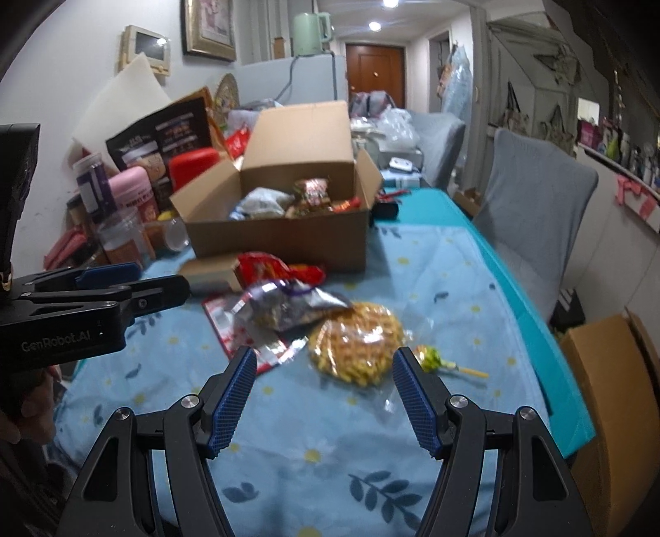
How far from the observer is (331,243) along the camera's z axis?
299 millimetres

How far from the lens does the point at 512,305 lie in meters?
0.27

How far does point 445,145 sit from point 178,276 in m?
0.76

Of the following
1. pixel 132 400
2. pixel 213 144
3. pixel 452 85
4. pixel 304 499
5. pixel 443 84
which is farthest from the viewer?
pixel 443 84

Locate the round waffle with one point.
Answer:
(357, 345)

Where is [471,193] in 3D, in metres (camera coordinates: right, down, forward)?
(1.045, -0.628, 1.507)

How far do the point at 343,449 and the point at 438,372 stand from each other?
11.1cm

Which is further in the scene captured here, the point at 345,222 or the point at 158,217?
the point at 158,217

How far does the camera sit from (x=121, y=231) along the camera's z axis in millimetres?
288

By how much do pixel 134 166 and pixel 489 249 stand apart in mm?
702

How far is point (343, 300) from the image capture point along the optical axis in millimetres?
251

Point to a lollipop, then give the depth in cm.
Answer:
(437,362), 20.4 cm

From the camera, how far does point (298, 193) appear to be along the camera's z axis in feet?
1.55

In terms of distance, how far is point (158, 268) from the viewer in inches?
14.19

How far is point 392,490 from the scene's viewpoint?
0.13 meters

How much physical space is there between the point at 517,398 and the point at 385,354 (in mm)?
143

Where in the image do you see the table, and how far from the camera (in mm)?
[433, 264], 334 mm

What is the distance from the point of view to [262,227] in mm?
281

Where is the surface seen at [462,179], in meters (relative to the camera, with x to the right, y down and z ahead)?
(1.134, -0.845, 1.741)

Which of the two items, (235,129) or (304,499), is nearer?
(304,499)
